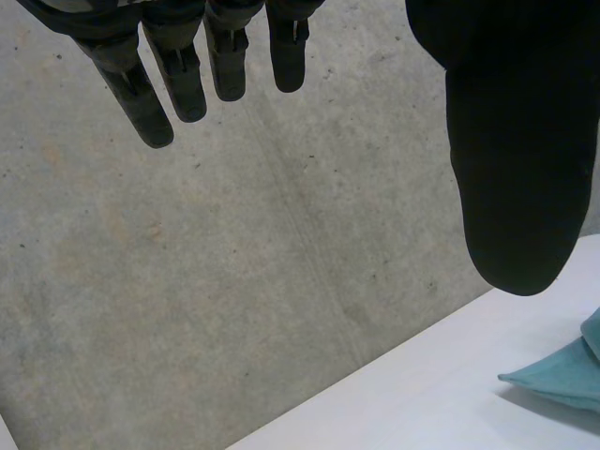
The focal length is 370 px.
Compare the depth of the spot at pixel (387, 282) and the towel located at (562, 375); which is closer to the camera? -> The towel located at (562, 375).
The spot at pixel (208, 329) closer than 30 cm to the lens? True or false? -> False.
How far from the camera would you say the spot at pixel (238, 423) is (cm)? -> 67.1 cm.
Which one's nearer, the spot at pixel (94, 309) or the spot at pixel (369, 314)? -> The spot at pixel (94, 309).
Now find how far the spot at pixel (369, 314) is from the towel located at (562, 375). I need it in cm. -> 34.9 cm.
